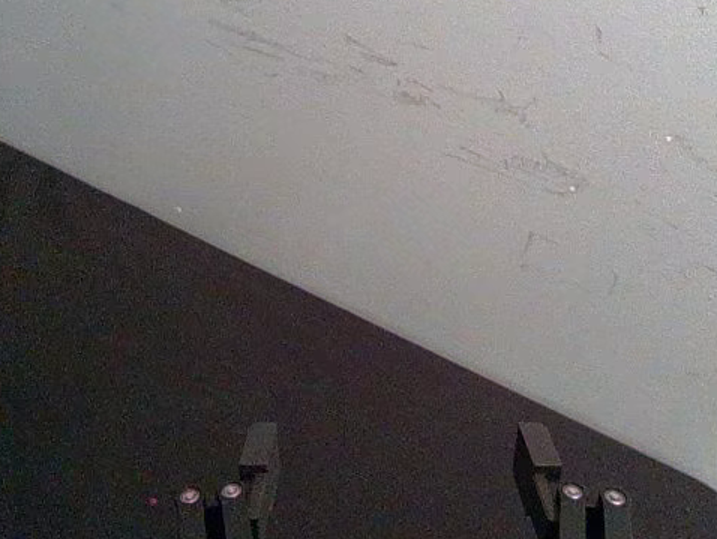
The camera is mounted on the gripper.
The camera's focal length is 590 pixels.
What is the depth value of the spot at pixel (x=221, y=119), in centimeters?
43.3 cm.

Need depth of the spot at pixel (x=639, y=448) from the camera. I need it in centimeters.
43.6 cm.

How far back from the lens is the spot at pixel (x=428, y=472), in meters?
0.340 m.

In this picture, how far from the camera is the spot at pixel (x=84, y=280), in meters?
0.376 m.

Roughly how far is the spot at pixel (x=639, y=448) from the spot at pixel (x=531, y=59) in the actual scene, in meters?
0.292 m.

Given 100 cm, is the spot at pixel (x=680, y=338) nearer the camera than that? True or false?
True.

